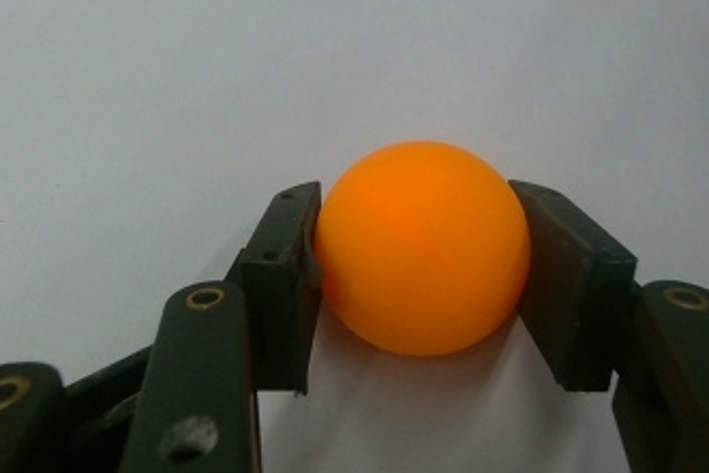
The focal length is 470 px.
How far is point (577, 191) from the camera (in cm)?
11.6
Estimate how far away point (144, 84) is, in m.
0.139
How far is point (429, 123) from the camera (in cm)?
12.8
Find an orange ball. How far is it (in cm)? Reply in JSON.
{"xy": [420, 240], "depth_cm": 7.8}
